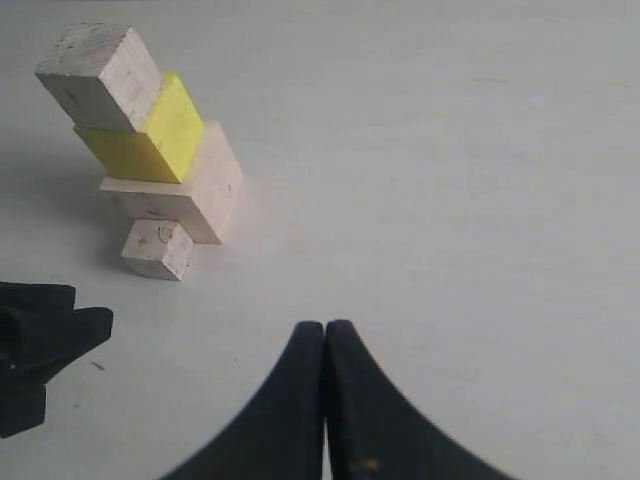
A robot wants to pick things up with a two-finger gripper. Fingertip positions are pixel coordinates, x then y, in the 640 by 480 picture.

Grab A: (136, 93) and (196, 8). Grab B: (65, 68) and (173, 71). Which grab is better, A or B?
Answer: B

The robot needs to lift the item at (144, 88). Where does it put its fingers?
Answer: [[53, 125], [169, 57]]

